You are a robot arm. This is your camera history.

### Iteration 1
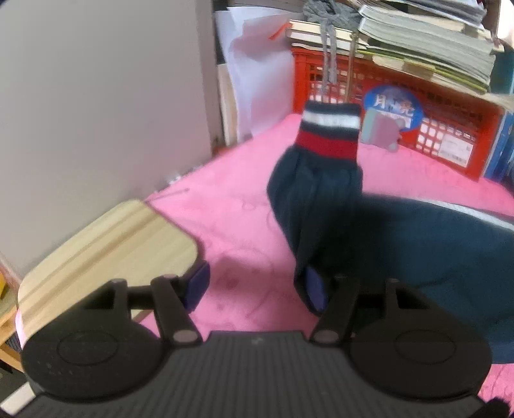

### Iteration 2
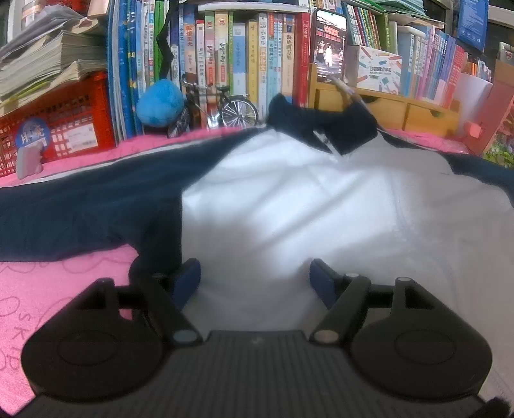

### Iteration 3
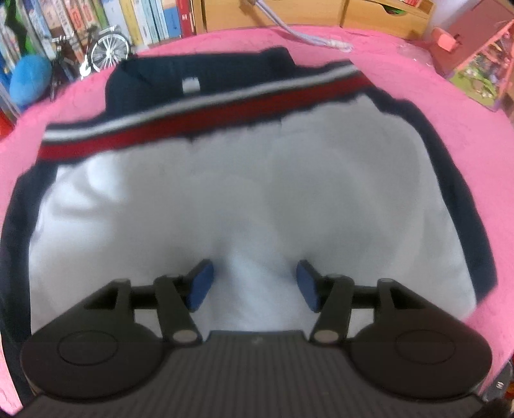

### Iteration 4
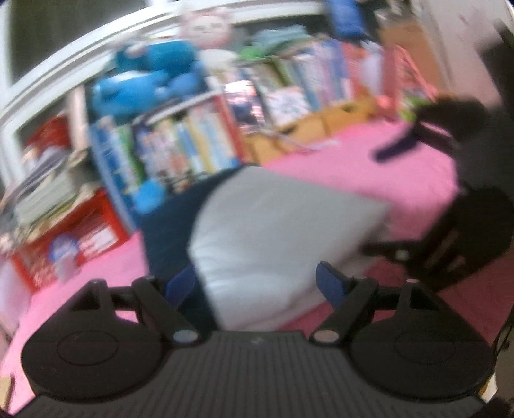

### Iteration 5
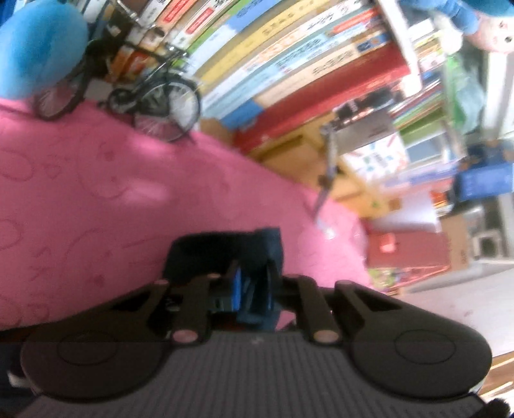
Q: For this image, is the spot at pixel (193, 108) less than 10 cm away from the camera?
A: nope
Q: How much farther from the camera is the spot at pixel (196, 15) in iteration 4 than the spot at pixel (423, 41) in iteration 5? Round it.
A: 36 cm
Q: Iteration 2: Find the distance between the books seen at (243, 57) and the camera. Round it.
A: 39 cm
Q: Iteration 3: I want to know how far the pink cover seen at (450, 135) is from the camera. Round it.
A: 24 cm
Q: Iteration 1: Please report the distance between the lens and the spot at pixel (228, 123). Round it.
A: 33 cm
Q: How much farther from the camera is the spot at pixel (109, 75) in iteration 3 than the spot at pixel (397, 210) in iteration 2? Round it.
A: 5 cm
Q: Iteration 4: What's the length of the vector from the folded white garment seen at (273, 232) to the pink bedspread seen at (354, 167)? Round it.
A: 28 cm
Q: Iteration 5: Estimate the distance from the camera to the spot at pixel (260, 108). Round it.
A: 26 cm
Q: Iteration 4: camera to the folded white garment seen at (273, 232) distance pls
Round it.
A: 21 cm
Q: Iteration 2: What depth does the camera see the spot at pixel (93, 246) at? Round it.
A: 16 cm
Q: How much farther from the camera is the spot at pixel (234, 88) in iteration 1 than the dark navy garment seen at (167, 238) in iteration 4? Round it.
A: 5 cm
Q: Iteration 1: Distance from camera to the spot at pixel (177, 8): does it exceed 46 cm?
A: nope
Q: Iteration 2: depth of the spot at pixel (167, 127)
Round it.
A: 36 cm
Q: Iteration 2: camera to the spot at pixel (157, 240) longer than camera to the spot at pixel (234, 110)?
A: nope
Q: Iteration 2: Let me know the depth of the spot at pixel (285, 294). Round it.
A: 14 cm
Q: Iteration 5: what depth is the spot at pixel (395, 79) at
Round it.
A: 18 cm
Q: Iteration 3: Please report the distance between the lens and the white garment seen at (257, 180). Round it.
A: 17 cm
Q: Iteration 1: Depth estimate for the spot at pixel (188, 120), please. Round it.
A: 27 cm
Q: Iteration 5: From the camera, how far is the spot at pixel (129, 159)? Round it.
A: 18 cm
